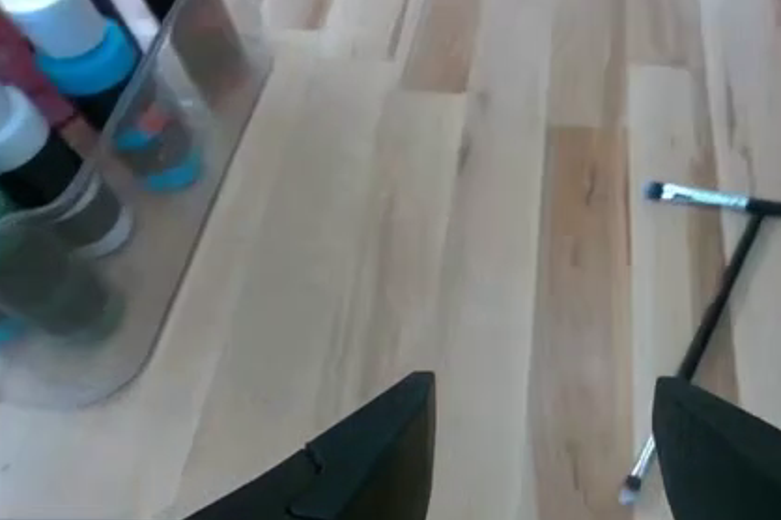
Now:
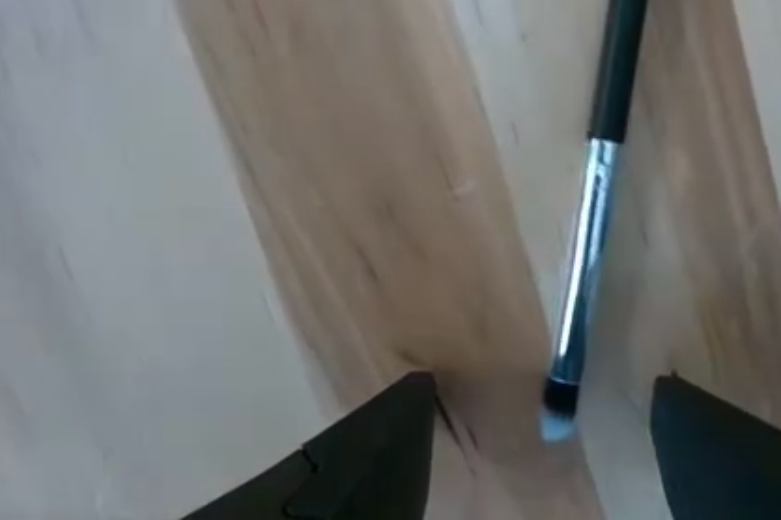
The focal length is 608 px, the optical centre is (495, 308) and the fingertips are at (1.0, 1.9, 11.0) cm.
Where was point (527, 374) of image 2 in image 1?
[620, 471]
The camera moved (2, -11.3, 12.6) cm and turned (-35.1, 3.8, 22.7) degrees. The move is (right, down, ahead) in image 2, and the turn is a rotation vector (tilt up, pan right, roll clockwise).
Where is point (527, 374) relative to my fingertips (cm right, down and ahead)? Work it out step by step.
In image 1: (620, 471)
Lens distortion: small
Corrected for the turn = (620, 471) rotated by (35.1, -3.8, -22.7) degrees = (561, 39)
Shift in y = 39 - 374 = -335 px
Pixels from centre = 39 - 308 = -269 px
Depth = (focal length * move down - pixels from centre * move ahead) / shift = (608 * (-11.3) - (-269) * 12.6) / (-335) = (-6870.4 - (-3389.4)) / (-335) = -3481 / (-335) = 10.4 cm
Right of the camera = (x - centre x) * depth / focal length = (527 - 495) * 10.4 / 608 = 0.5 cm
Down from the camera = (y - centre y) * depth / focal length = (374 - 308) * 10.4 / 608 = 1.1 cm
Offset = (right, down, depth) - fingertips = (0.5, 1.1, 10.4) - (1.0, 1.9, 11.0) = (-0.5, -0.8, -0.6) cm
Would closing now pinch that exact spot? yes
